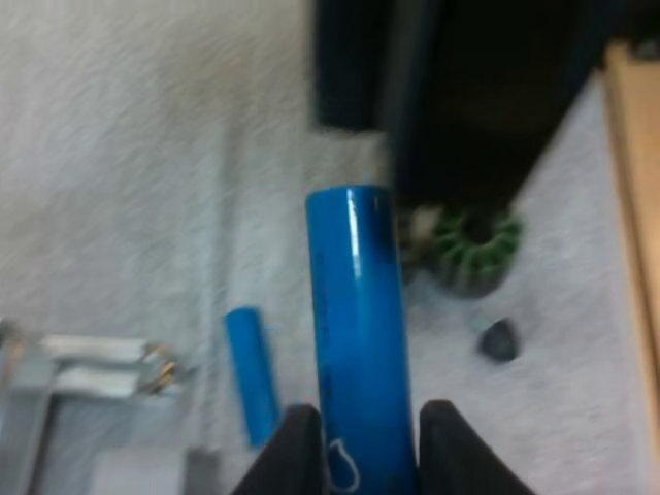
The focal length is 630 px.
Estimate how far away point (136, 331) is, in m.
0.32
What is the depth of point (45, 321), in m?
0.33
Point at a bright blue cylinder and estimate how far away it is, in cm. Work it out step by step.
Location: (357, 329)
Endpoints: (316, 344), (405, 338)
Size in the image = √((405 - 316)² + (344 - 338)²) = 89 px
Physical size ≈ 1.4 cm
Depth = focal length · physical size / size in the image = 630 · 1.4 / 89 = 9.9 cm
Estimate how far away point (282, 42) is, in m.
0.38
